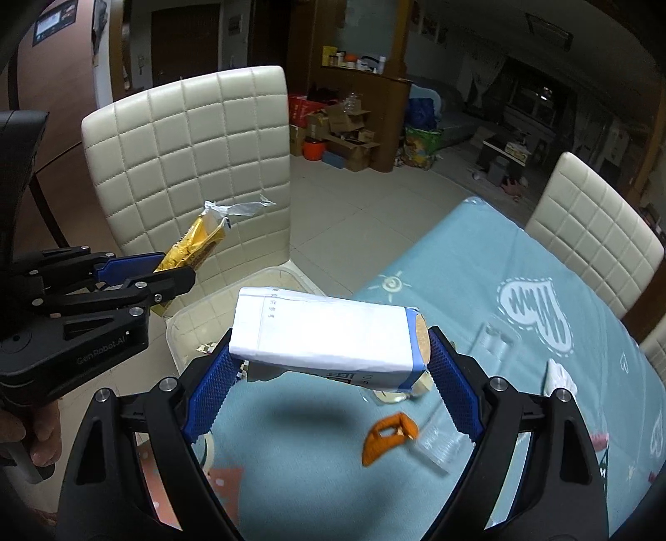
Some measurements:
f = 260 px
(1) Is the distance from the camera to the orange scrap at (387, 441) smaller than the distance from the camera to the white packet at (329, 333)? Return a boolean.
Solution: false
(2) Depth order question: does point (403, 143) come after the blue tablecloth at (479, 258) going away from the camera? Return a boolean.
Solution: true
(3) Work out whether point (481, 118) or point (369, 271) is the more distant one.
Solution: Point (481, 118) lies farther out.
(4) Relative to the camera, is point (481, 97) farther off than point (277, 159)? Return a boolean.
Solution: true
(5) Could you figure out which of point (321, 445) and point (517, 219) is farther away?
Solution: It's point (517, 219).
